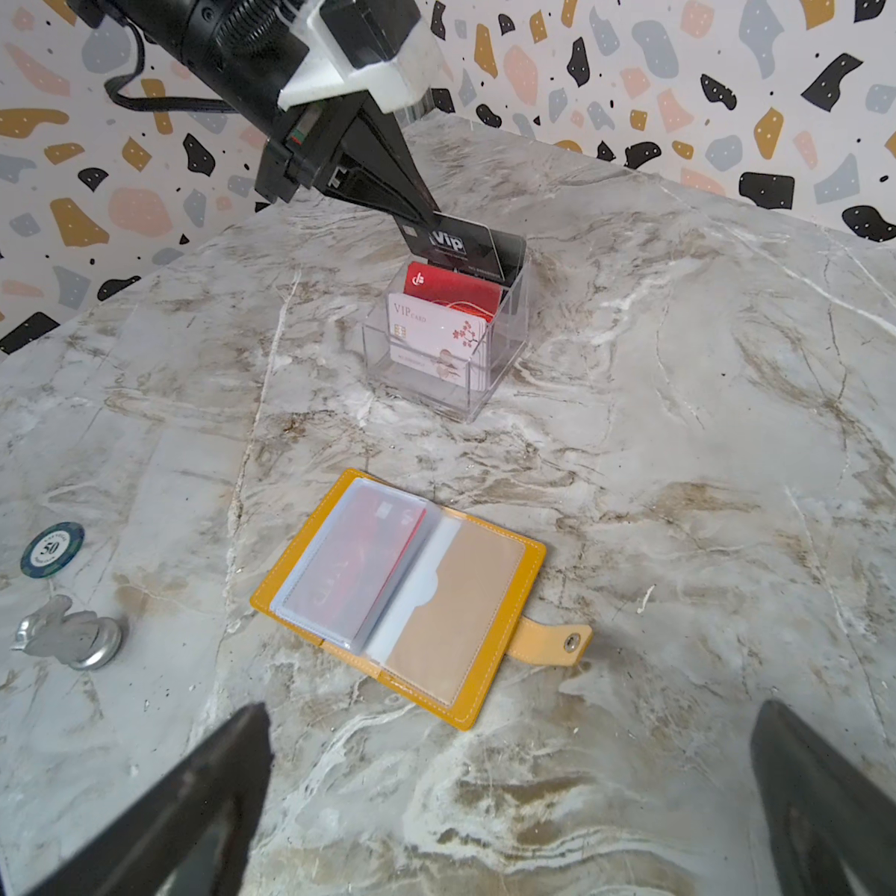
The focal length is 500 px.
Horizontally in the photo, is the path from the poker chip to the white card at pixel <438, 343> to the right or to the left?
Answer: right
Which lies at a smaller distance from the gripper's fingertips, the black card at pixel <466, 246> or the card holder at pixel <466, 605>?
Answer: card holder
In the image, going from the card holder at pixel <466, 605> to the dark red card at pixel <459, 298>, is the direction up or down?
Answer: up
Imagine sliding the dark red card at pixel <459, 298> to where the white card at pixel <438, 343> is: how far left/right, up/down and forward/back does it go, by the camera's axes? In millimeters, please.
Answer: left by 16 / down by 33 / back by 1
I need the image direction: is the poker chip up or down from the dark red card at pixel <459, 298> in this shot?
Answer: down
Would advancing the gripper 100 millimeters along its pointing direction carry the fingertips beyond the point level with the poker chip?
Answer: no
